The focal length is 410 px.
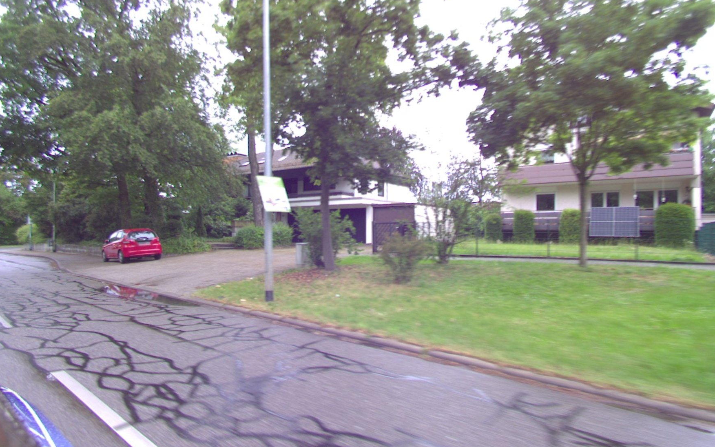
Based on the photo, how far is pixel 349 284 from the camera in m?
10.1

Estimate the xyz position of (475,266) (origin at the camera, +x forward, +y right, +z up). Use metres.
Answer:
(11.60, 3.37, -1.21)

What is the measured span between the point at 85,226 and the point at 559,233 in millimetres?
32069

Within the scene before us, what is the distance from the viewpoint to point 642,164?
9.80 meters

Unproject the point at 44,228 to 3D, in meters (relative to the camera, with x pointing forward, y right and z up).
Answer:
(35.04, -26.75, -0.40)

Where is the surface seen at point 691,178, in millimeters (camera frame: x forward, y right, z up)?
(22038, 18255, 2377)

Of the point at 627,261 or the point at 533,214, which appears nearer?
the point at 627,261

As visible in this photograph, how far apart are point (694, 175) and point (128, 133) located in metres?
27.5

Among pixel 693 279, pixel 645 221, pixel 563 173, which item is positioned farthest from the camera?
pixel 563 173

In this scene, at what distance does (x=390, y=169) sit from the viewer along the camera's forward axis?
11303 mm

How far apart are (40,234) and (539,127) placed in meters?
41.4

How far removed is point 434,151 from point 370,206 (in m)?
13.2

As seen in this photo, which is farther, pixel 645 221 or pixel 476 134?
pixel 645 221

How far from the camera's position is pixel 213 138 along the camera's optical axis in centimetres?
2140

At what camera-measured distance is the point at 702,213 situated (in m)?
20.4

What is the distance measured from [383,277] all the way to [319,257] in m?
2.76

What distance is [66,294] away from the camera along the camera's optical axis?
10.4 m

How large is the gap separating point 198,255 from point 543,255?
53.2 ft

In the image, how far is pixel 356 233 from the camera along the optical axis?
41.8 feet

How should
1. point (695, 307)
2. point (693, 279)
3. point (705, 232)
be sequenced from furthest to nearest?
point (705, 232)
point (693, 279)
point (695, 307)

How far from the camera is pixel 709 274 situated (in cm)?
955

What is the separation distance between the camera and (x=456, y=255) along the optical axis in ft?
39.9

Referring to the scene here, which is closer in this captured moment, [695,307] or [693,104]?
[695,307]
